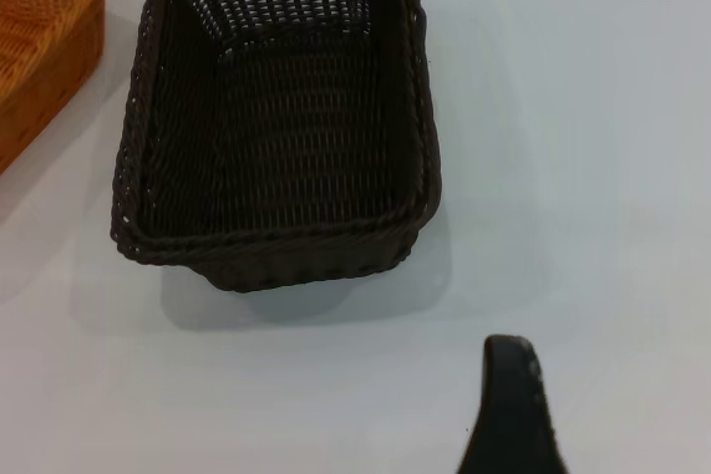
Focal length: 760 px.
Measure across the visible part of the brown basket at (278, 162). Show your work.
Actual size ≈ 19.2 cm
Edge pixels: (126, 114), (430, 102)
Size in pixels = √((430 - 126)² + (114 - 102)²) = 304 px
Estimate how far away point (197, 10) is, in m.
0.60
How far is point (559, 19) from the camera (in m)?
0.64
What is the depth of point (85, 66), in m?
0.61
